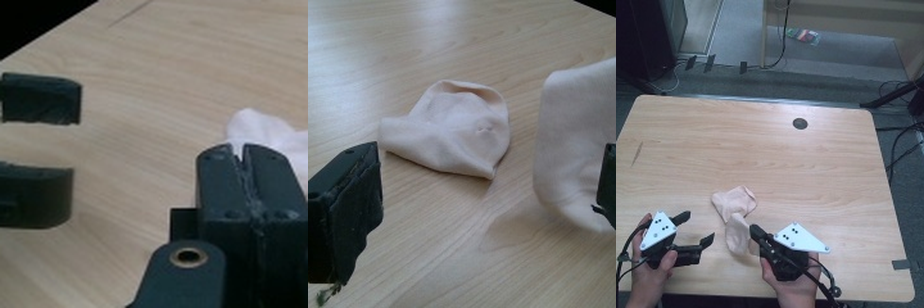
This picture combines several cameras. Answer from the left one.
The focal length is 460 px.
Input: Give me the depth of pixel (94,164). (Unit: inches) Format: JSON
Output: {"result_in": 12.7}
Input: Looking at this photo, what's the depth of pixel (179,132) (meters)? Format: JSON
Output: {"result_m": 0.323}
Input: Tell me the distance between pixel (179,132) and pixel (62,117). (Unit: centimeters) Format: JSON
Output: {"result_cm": 9.7}
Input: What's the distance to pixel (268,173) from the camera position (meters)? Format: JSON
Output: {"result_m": 0.091}
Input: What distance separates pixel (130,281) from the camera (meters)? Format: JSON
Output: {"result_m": 0.240}
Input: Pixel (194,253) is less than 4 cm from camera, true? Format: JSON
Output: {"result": false}
